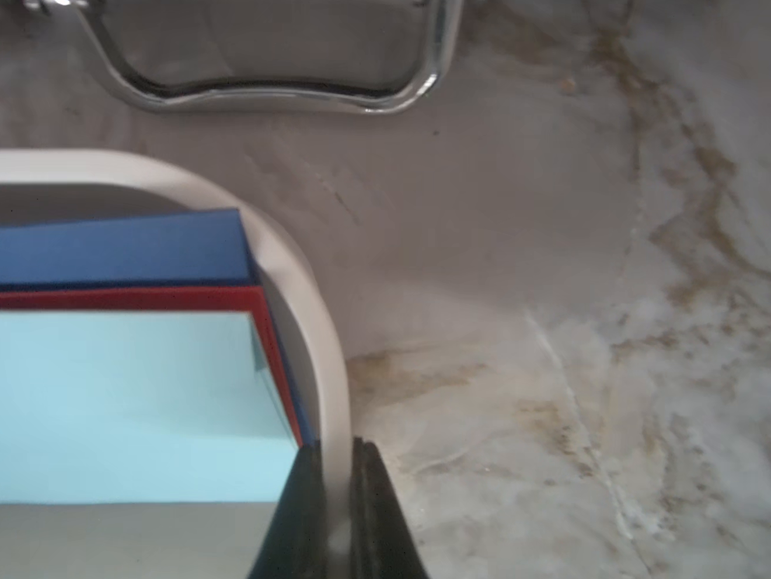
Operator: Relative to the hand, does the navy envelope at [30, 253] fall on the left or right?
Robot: left
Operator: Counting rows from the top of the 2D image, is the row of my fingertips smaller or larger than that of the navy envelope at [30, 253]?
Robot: larger
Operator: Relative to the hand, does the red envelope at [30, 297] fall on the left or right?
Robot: left
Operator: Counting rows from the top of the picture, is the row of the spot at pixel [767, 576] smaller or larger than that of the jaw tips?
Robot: larger
